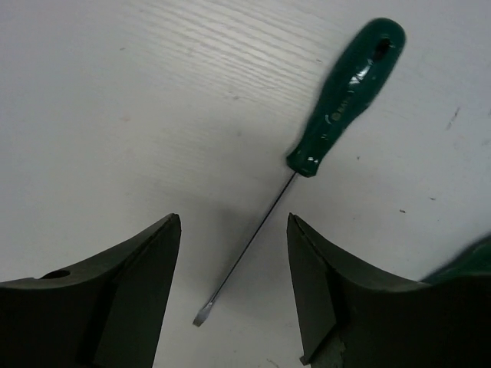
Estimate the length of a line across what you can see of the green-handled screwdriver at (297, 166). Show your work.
Real size ≈ 24.8 cm
Endpoints: (193, 323), (394, 22)
Size in pixels = √((394 - 193)² + (323 - 22)²) = 362 px
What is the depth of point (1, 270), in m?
0.236
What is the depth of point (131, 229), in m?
0.223
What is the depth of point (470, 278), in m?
0.034
